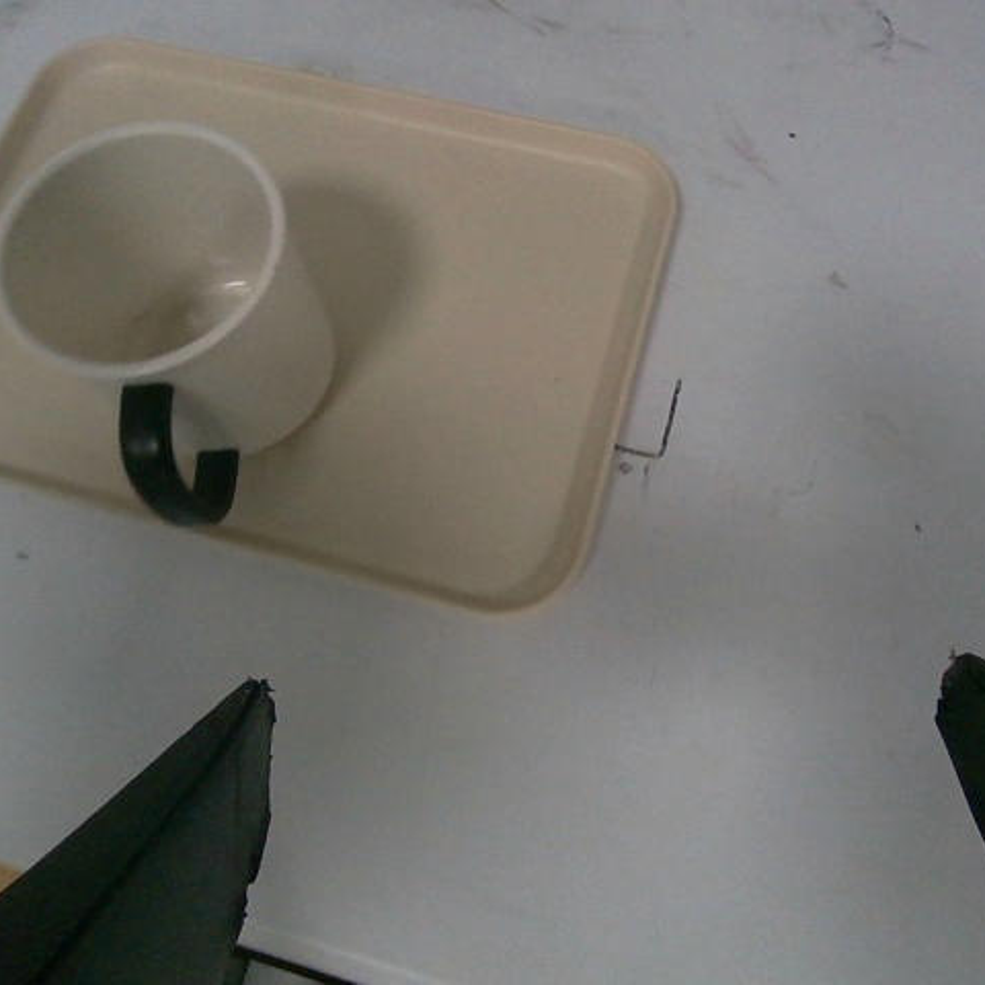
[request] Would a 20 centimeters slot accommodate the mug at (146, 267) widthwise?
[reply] Yes.
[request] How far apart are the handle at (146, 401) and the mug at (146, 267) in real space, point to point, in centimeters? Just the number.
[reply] 8.9
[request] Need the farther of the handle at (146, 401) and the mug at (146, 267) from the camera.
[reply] mug
